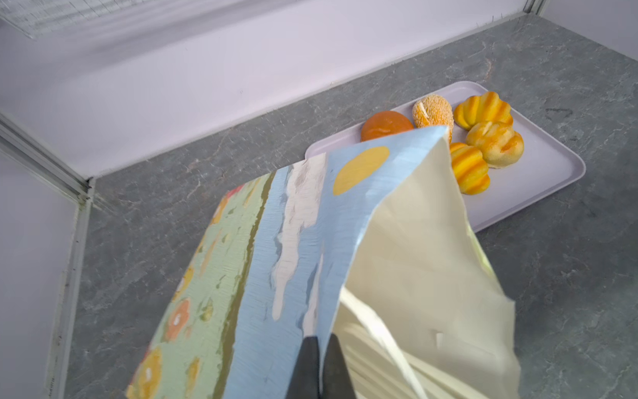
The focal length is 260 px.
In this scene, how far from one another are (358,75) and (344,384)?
643mm

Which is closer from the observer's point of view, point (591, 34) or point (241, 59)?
point (241, 59)

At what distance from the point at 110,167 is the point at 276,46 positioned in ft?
1.41

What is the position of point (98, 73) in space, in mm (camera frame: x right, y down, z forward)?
(-385, -205, 450)

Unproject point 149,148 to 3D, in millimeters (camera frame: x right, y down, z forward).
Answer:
(-371, -105, 563)

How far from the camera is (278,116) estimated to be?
1.886 ft

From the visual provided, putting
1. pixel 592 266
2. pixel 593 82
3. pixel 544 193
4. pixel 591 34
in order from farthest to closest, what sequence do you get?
pixel 591 34 → pixel 593 82 → pixel 544 193 → pixel 592 266

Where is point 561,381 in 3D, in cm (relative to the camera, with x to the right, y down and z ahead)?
(26.0, 18.3, 27.8)

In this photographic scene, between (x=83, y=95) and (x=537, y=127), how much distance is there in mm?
800

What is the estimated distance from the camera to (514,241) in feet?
1.20

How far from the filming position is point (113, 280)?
1.340 feet

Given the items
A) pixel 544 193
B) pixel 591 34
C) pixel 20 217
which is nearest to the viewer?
pixel 544 193

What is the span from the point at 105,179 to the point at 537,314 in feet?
2.52

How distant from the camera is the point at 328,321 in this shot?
8.8cm

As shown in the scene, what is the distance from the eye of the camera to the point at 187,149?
55.4 cm

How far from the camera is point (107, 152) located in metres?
0.54

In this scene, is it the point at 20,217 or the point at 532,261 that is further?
the point at 20,217

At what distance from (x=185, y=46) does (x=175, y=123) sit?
0.492 feet

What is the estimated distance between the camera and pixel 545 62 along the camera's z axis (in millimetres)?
563

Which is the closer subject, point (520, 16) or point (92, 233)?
point (92, 233)

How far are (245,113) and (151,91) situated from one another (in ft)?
0.60

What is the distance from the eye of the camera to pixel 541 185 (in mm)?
402

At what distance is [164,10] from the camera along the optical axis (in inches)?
17.01
